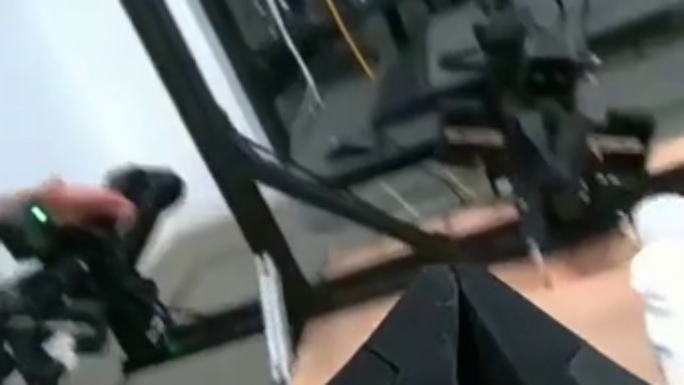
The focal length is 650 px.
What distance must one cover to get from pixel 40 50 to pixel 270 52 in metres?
1.19

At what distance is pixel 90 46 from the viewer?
3.23m

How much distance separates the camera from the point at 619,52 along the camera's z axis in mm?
1013

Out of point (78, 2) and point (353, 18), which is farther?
point (353, 18)

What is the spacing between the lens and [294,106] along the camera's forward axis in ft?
12.71

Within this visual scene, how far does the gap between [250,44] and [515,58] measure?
3350 millimetres

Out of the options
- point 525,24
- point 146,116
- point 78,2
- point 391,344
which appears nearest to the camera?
point 391,344

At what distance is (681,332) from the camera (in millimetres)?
270

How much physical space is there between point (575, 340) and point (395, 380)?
0.02m

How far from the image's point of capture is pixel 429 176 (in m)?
1.09

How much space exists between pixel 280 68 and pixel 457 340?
3.79 meters

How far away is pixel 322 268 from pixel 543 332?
0.87 m

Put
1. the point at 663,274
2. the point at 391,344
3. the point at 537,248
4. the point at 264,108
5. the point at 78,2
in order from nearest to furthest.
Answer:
the point at 391,344 < the point at 663,274 < the point at 537,248 < the point at 78,2 < the point at 264,108

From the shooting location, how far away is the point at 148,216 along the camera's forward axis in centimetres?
100.5

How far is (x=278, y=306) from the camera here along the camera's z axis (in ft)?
2.60

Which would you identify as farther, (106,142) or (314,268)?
(106,142)

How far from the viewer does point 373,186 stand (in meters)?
1.14

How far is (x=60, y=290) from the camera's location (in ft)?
2.78

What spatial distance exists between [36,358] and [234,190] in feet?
0.99

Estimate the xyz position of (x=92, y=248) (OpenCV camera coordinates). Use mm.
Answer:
(-318, 71, 862)

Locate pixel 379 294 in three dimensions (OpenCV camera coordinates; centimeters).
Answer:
(4.9, 12.7, 81.5)

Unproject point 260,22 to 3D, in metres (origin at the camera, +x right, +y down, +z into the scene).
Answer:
(-0.454, -0.961, 3.687)

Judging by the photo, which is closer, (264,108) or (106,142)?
(106,142)
